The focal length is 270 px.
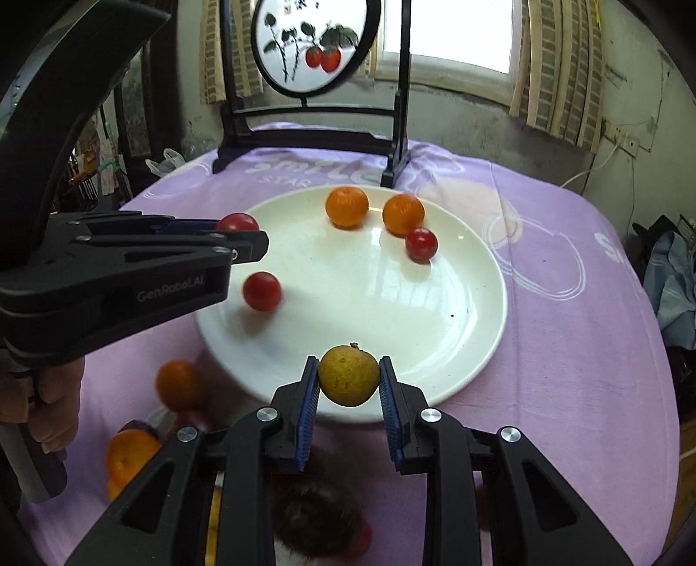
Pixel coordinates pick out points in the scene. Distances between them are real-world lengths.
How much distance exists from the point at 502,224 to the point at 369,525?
0.338 meters

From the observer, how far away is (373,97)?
818 millimetres

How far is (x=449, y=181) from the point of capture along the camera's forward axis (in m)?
0.366

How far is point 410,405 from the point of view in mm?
84

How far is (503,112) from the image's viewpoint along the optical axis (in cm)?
67.0

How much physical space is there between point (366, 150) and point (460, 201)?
0.180 metres

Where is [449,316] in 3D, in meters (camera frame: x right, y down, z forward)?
(0.080, 0.016, 0.205)

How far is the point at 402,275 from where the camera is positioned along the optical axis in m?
0.237

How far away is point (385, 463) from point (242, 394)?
104 millimetres

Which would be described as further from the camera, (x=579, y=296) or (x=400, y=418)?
(x=579, y=296)

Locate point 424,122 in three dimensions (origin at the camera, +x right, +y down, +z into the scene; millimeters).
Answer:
(284, -658, 828)

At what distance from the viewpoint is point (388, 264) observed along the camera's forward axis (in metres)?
0.246

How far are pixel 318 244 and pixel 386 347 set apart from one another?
131mm

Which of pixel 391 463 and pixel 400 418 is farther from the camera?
pixel 391 463

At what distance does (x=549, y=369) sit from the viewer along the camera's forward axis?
16.9 centimetres

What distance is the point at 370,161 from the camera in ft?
1.378

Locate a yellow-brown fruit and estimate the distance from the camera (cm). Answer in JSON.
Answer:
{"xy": [348, 374], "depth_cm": 10.5}

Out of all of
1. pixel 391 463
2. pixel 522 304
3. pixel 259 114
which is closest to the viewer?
pixel 391 463
